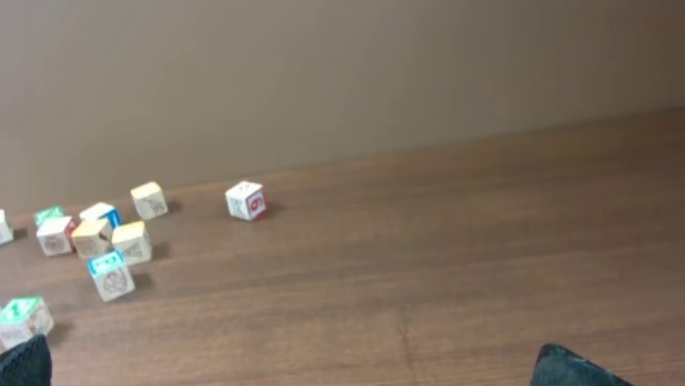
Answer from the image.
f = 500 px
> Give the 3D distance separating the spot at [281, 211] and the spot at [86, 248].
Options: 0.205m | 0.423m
0.205m
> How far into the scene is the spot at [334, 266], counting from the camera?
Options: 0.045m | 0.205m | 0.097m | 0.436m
0.436m
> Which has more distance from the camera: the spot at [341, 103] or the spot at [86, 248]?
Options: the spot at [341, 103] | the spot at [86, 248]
the spot at [341, 103]
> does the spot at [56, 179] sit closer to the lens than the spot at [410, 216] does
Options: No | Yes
No
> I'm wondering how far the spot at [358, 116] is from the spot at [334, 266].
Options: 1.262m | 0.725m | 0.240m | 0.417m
0.240m
